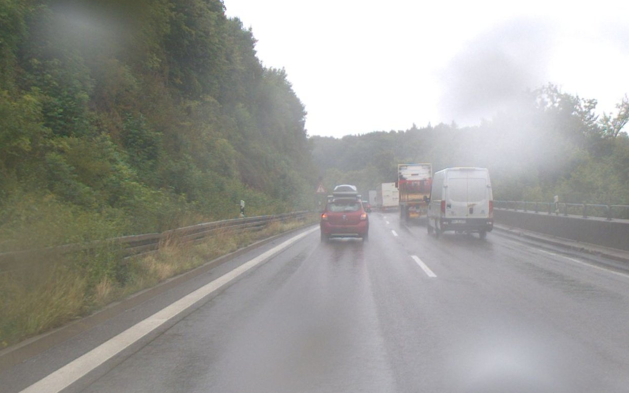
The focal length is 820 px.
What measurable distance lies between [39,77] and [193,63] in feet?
94.4

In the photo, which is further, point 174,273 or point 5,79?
point 5,79

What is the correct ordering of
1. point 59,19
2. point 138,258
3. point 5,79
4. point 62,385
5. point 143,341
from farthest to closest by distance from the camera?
point 59,19 → point 5,79 → point 138,258 → point 143,341 → point 62,385

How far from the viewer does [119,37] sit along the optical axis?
39690 mm

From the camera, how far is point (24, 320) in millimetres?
8566

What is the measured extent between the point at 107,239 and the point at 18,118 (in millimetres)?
8251

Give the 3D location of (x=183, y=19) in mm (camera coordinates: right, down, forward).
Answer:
(-7586, -9789, 48333)

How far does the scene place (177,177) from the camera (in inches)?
1320

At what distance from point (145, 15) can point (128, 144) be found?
1101 centimetres

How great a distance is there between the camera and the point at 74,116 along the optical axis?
80.6 feet

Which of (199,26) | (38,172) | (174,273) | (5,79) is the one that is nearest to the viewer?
(174,273)

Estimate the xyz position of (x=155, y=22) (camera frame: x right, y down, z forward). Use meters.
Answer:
(-8.26, -8.65, 43.46)

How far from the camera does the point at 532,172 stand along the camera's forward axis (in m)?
52.8

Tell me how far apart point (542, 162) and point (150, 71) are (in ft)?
87.8

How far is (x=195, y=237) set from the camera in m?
18.5

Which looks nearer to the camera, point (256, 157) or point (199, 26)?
point (199, 26)

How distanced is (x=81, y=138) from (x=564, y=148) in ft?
133

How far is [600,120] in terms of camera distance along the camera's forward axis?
6985 centimetres

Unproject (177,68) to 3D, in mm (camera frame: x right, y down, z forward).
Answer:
(-8369, -7488, 50962)

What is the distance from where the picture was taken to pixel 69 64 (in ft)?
88.8

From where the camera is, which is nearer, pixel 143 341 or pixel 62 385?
pixel 62 385

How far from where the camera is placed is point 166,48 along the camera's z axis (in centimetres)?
4948

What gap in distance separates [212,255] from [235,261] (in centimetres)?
58
